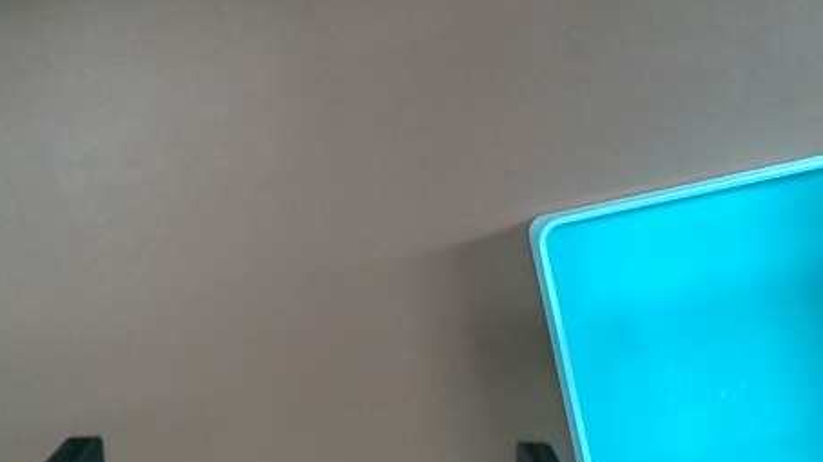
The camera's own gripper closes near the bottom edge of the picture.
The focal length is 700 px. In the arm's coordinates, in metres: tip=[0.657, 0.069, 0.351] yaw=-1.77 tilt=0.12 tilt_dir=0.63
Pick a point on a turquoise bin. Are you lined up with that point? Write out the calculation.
Turquoise bin: pixel (744, 321)
Going straight down, the gripper lands at: (386, 264)
Offset right in the image: about 0.258 m
Offset up in the image: about -0.043 m
Image right, in the arm's axes = (cos(yaw), sin(yaw)) = (cos(-1.77), sin(-1.77)) = (-0.198, -0.980)
Image up, in the arm's axes = (-sin(yaw), cos(yaw)) = (0.980, -0.198)
Move = offset right * image right + offset up * image up = 0.258 * (-0.198, -0.980) + (-0.043) * (0.980, -0.198) = (-0.093, -0.244) m
New position = tip + move = (0.657, 0.069) + (-0.093, -0.244) = (0.564, -0.175) m
Length of the move = sqrt((-0.093)^2 + (-0.244)^2) = 0.261 m
Lined up (within 0.02 m)? 0.261 >= 0.02, so no
